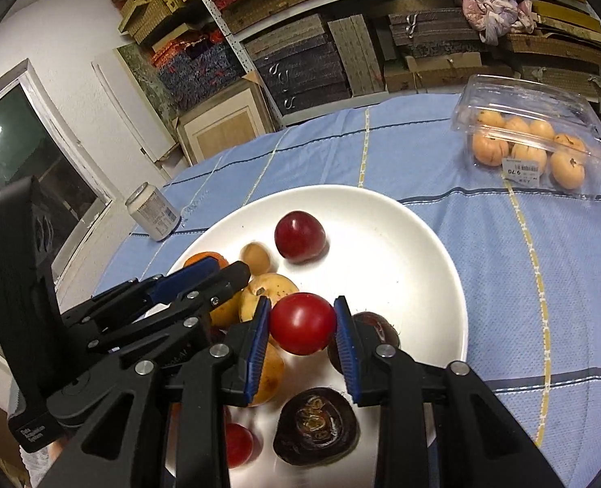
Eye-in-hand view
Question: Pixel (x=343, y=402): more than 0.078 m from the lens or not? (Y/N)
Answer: Y

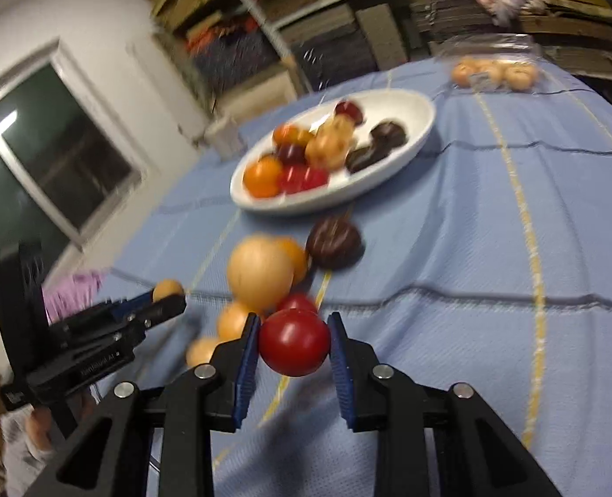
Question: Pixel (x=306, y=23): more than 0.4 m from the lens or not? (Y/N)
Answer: Y

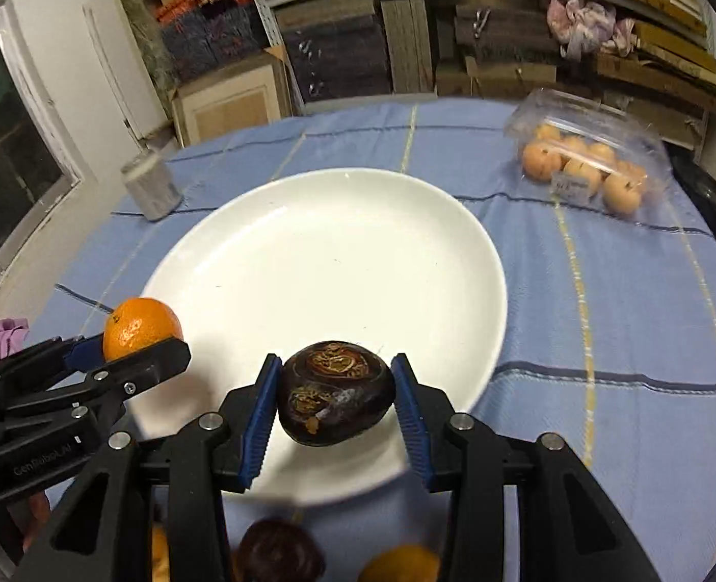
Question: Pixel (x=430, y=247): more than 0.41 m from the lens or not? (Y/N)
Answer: N

